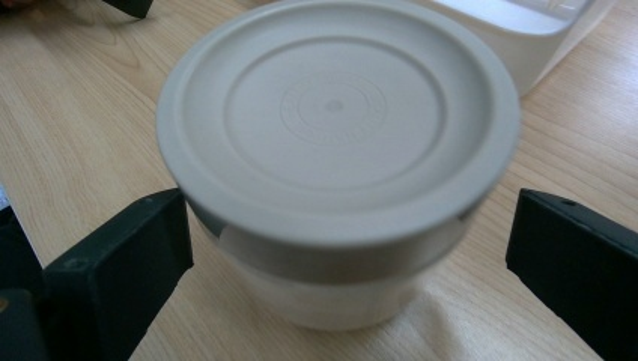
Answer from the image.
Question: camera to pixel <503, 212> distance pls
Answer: 14.8 centimeters

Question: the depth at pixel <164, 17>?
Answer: 26.0 centimeters

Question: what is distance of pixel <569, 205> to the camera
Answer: 7.5 centimeters

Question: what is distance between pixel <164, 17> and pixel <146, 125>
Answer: 12.2 centimeters

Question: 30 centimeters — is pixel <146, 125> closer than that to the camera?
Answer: yes

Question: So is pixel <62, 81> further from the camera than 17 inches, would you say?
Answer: no

